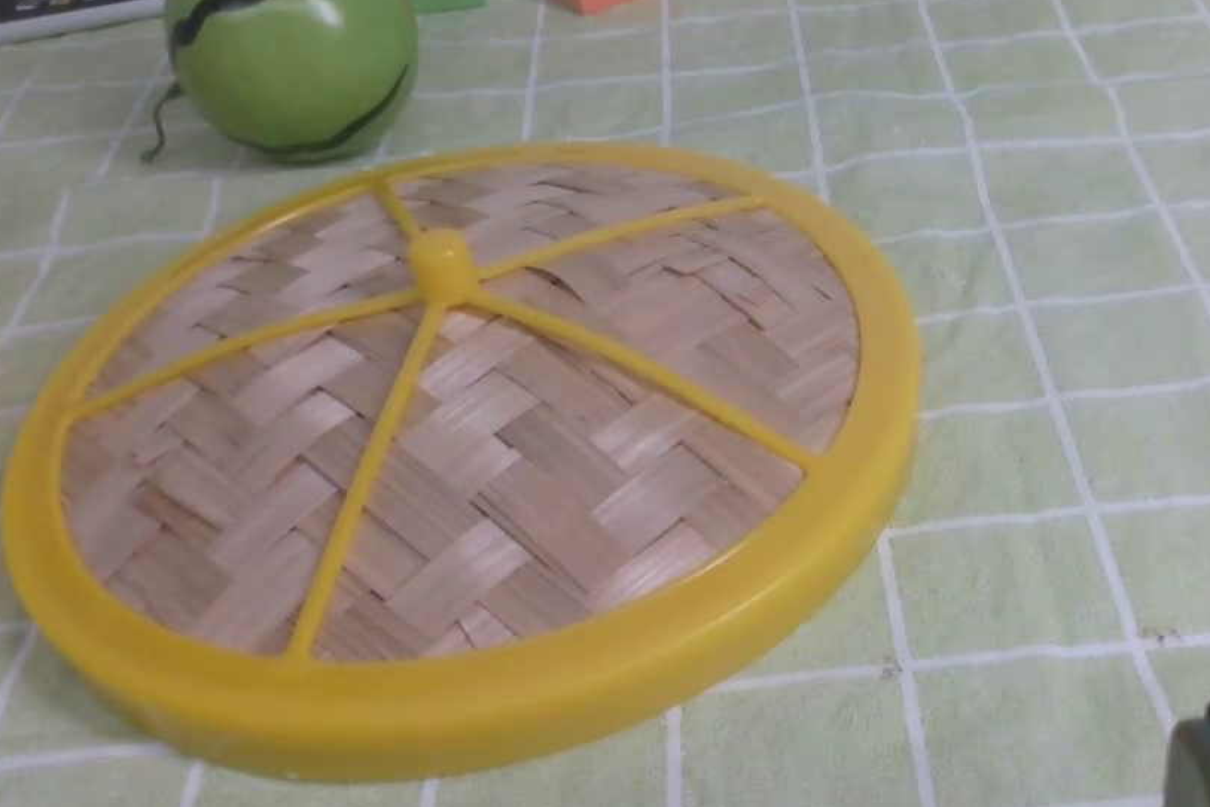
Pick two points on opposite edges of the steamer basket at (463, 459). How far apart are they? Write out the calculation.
Real size ≈ 20.6 cm
Opposite edges: (14, 578), (916, 344)
Size in pixels = sqrt((916 - 14)^2 + (578 - 344)^2) = 932 px
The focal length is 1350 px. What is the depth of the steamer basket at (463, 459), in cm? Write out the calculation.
Depth = focal length * real size / size in pixels = 1350 * 20.6 / 932 = 29.8 cm
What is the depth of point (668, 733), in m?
0.267
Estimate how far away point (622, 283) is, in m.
0.325
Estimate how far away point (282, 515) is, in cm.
28.2
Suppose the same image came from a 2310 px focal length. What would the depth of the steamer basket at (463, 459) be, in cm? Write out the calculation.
Depth = focal length * real size / size in pixels = 2310 * 20.6 / 932 = 51.1 cm
